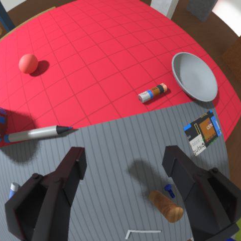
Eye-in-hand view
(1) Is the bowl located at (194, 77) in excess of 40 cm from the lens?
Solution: No
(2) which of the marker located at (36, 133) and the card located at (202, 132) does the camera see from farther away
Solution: card
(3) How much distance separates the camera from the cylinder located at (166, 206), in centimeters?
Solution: 10.4
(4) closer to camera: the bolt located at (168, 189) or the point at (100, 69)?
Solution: bolt located at (168, 189)
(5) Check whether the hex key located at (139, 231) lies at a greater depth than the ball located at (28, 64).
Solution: No
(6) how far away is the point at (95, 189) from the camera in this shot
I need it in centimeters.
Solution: 15.2
